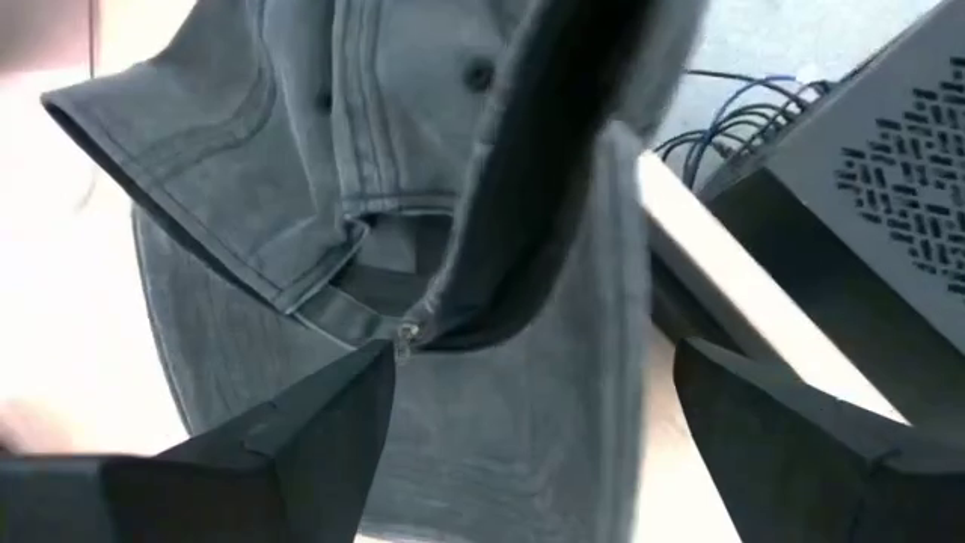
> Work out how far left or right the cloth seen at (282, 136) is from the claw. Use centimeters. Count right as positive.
-7.9
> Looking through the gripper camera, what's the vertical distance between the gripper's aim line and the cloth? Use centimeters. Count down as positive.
-4.2
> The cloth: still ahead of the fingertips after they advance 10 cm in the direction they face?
No.
